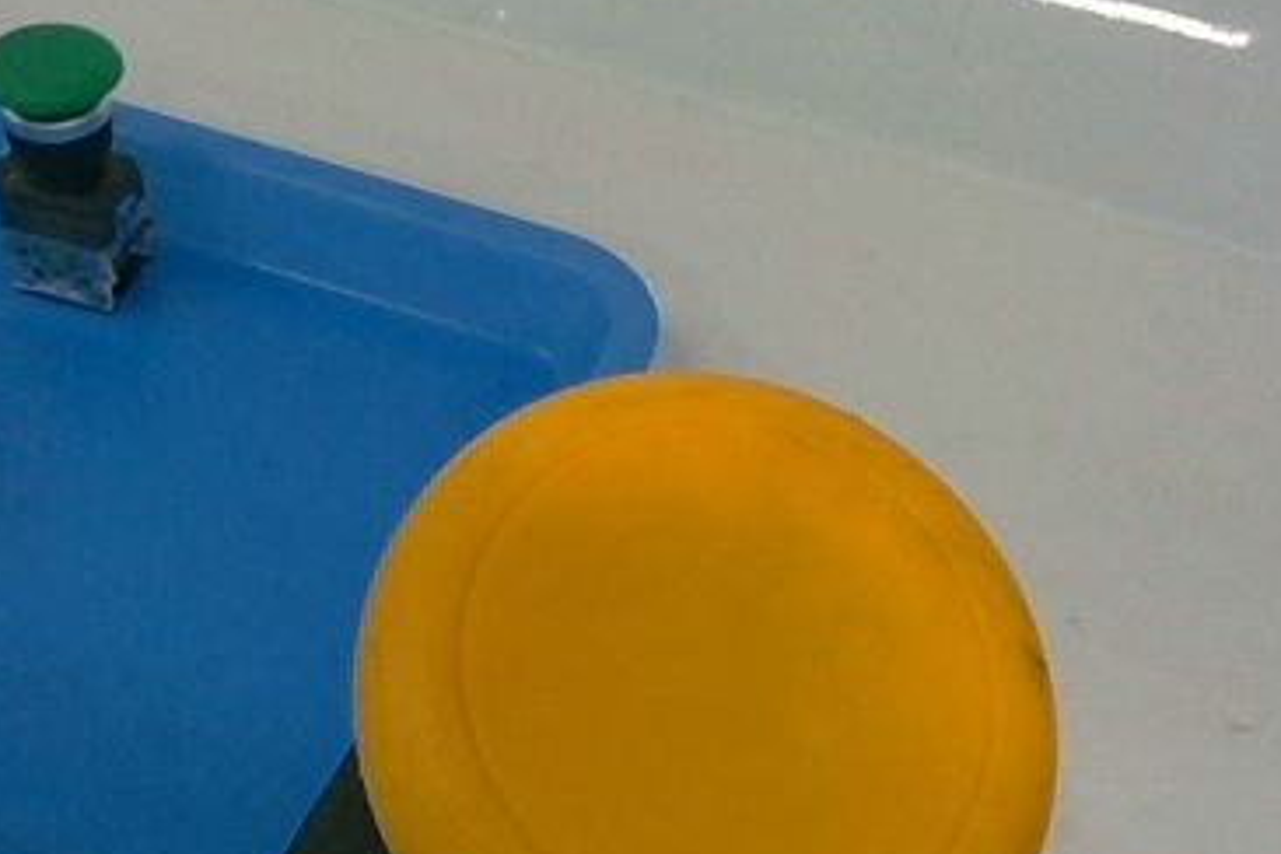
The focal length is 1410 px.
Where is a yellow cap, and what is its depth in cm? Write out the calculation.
Pixel: (705, 715)
Edge pixels: (358, 721), (1051, 721)
Span in pixels = 1051 − 358 = 693 px
Physical span ≈ 3.6 cm
Depth = focal length × physical span / span in pixels = 1410 × 3.6 / 693 = 7.3 cm
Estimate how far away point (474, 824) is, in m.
0.068
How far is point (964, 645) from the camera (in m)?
0.073
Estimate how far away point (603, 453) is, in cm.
7.7
